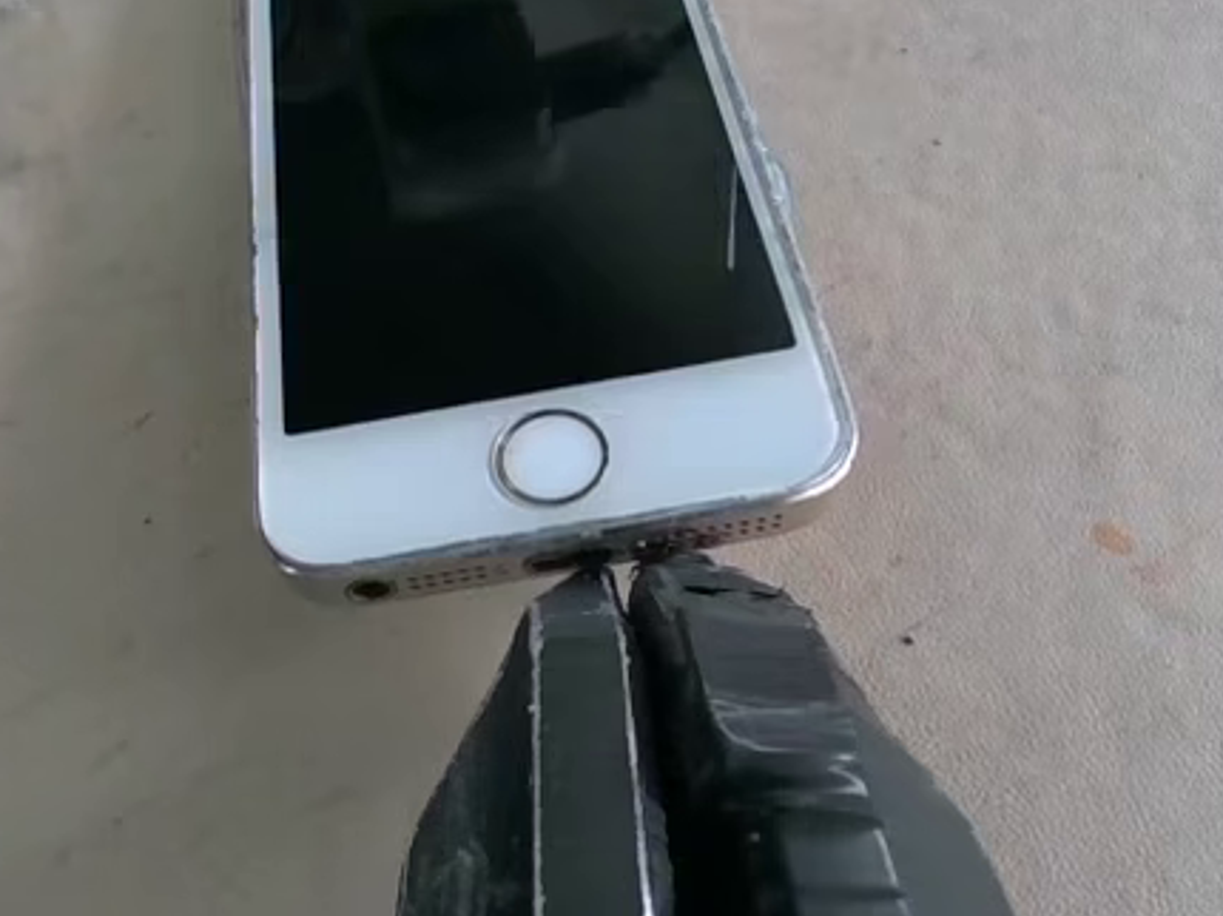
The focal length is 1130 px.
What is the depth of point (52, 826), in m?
0.116
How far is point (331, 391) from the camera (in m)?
0.110
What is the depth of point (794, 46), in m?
0.149
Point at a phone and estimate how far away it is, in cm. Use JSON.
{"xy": [541, 354], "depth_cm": 11.0}
